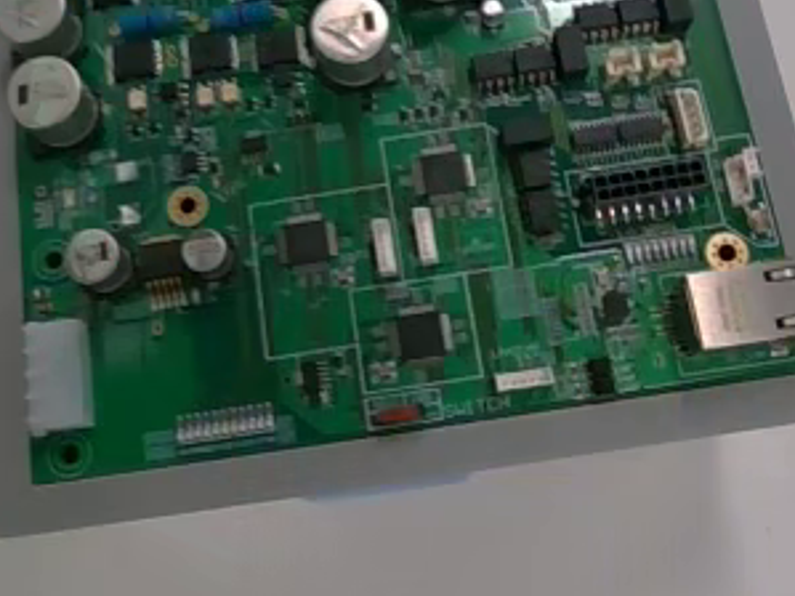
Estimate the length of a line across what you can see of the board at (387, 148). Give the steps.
Physical size ≈ 17.1 cm
Edges: (19, 201), (743, 97)
Apparent size = √((743 − 19)² + (201 − 97)²) = 731 px
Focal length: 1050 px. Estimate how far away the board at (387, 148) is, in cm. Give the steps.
Depth = focal length × physical size / apparent size = 1050 × 17.1 / 731 = 24.6 cm
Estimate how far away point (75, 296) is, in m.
0.241
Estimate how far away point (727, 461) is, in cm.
35.1
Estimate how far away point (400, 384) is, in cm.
23.0
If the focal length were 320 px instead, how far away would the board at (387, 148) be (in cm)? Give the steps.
Depth = focal length × physical size / apparent size = 320 × 17.1 / 731 = 7.5 cm
